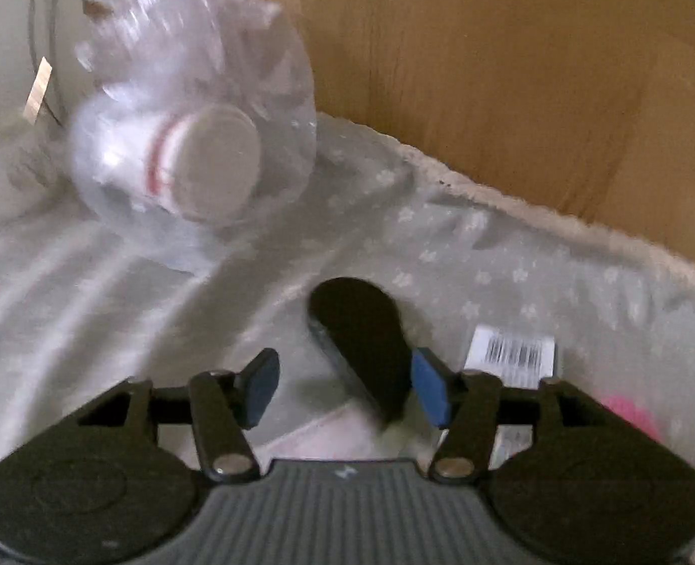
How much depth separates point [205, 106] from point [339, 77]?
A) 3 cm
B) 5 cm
B
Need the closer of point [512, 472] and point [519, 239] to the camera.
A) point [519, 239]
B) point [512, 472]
B
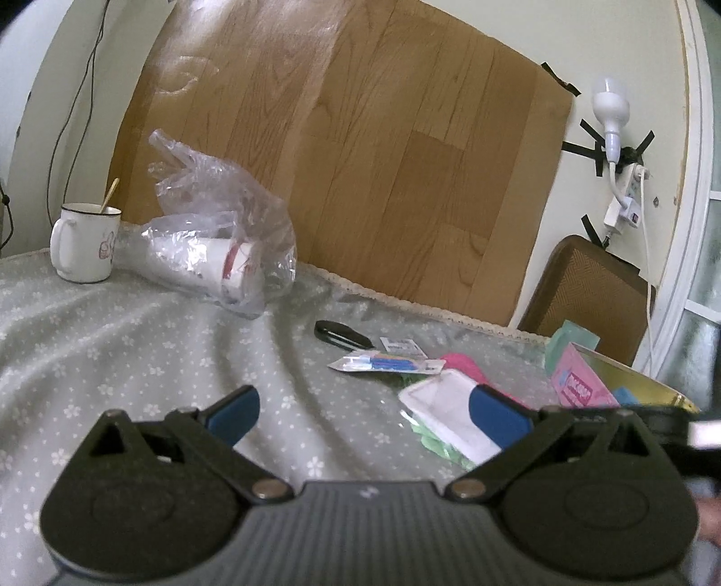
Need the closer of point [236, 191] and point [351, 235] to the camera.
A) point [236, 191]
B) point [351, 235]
A
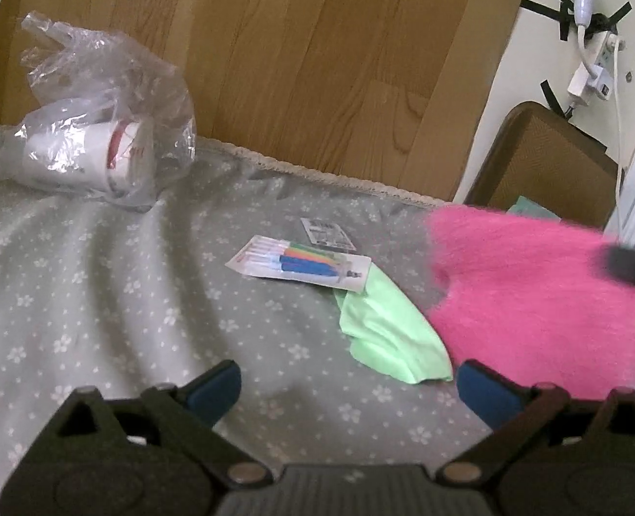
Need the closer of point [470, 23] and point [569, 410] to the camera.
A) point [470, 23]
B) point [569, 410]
B
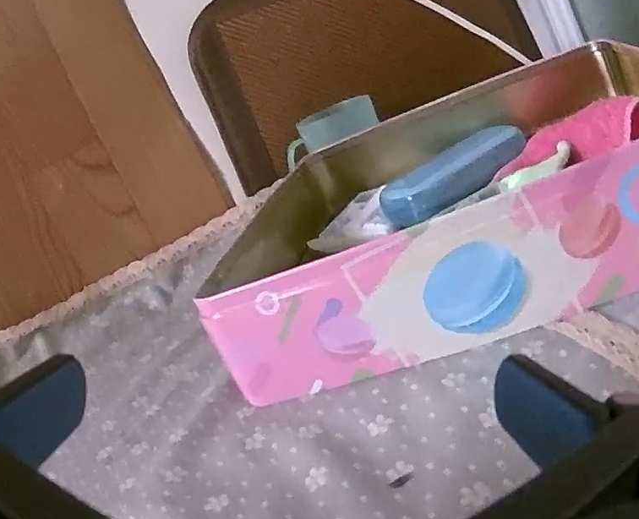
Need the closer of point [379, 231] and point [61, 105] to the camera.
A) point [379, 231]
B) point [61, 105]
A
